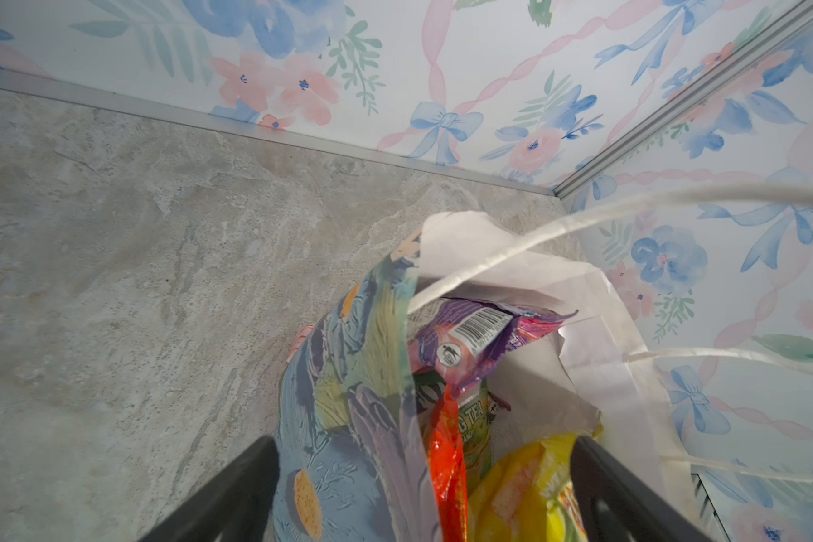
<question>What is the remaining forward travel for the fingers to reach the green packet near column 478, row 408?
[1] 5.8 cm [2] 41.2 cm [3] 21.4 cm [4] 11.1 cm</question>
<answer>4</answer>
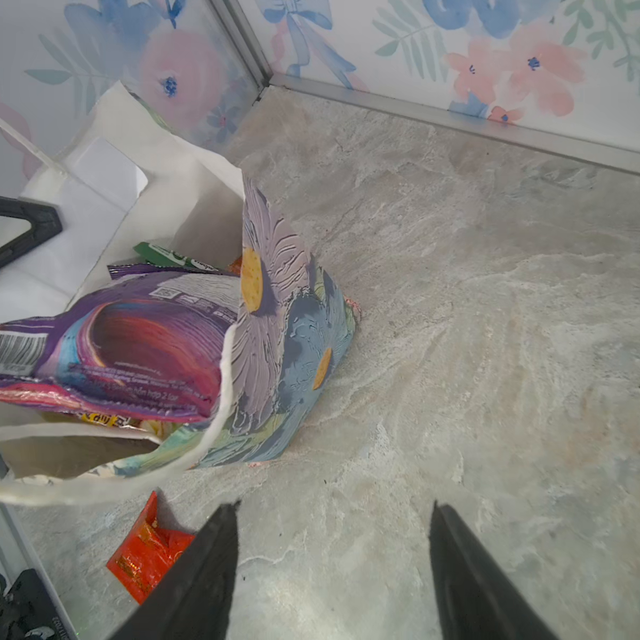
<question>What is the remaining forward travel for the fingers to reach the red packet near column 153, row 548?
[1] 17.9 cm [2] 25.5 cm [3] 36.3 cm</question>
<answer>1</answer>
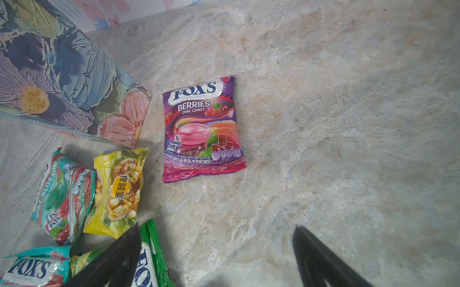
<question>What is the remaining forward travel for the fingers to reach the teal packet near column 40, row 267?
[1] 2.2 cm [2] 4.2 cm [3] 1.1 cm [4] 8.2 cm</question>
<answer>4</answer>
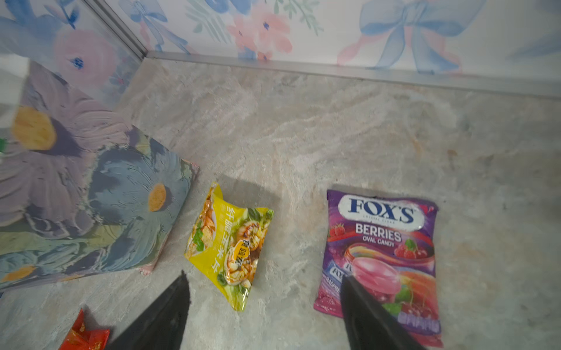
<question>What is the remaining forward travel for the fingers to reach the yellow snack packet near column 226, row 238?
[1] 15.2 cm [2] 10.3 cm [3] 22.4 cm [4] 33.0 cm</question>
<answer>1</answer>
